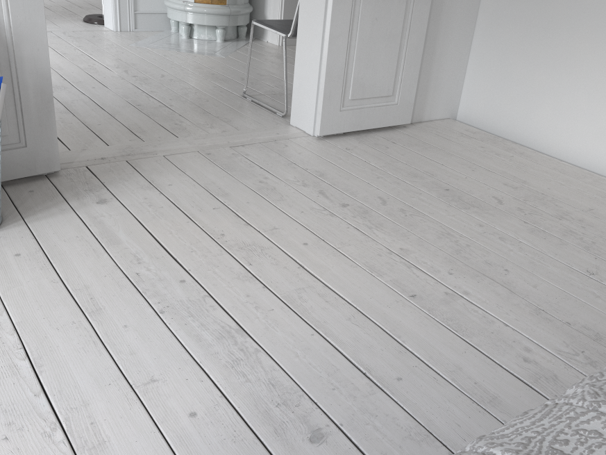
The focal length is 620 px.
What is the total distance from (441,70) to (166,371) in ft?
9.03

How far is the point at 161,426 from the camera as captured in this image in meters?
1.35

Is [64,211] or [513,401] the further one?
[64,211]

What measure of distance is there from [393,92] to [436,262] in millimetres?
1547

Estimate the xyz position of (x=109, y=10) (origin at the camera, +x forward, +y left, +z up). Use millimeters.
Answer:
(5446, 1694, 1901)

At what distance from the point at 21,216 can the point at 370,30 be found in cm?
190

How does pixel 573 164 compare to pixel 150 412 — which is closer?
pixel 150 412

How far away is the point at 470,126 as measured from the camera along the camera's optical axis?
375 centimetres

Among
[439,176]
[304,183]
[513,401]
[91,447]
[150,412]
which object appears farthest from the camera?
[439,176]

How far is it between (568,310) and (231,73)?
3.14 meters

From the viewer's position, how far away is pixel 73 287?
1809 millimetres

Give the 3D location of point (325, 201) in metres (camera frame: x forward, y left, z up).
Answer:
(2.53, -0.09, 0.11)

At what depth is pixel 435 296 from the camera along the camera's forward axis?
1932 millimetres

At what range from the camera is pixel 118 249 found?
2.04 metres

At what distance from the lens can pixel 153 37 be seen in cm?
537

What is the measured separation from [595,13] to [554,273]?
1.64 m

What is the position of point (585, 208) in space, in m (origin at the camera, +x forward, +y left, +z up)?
(2.71, -1.25, 0.08)

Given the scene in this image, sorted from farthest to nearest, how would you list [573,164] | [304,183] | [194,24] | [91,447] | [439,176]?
[194,24] → [573,164] → [439,176] → [304,183] → [91,447]

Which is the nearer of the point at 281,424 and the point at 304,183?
the point at 281,424

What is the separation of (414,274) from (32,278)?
120 cm

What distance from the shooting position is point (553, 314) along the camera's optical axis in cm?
190

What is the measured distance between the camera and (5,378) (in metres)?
1.44

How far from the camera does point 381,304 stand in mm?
1870
